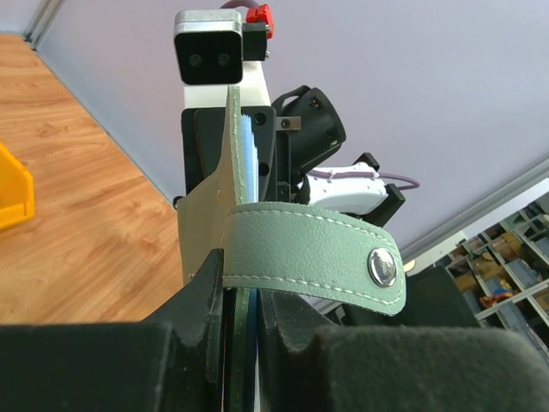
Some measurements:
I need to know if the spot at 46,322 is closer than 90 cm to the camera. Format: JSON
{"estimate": true}

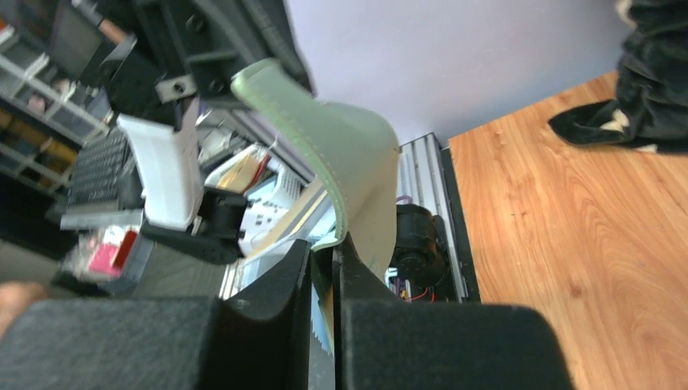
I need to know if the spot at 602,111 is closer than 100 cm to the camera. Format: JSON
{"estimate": true}

